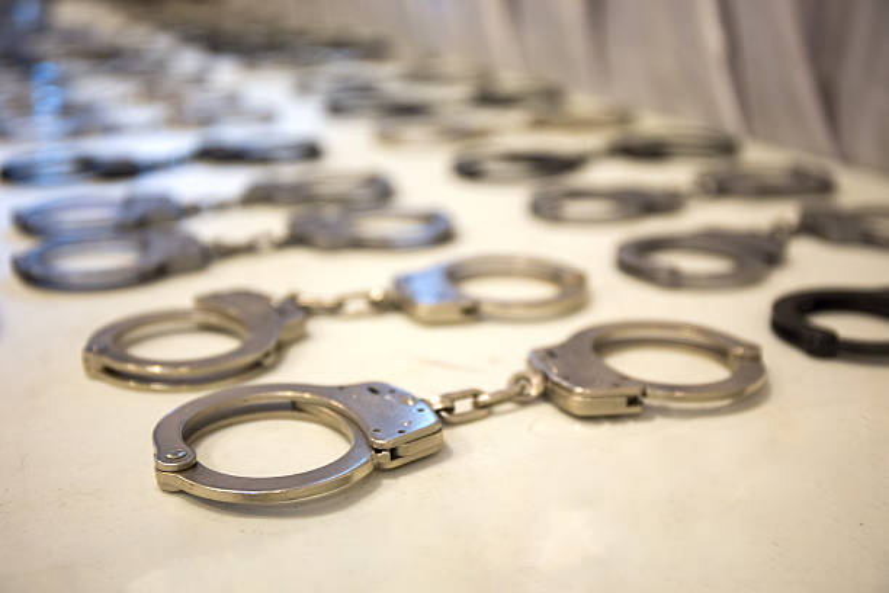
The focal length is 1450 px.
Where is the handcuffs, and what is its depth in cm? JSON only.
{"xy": [420, 422], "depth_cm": 52.2}
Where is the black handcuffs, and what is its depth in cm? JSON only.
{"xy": [578, 157], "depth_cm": 98.5}
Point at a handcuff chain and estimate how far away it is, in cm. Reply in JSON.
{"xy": [490, 398], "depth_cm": 55.6}
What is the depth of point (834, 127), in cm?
97.0
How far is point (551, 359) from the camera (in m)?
0.572
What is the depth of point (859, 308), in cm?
65.4
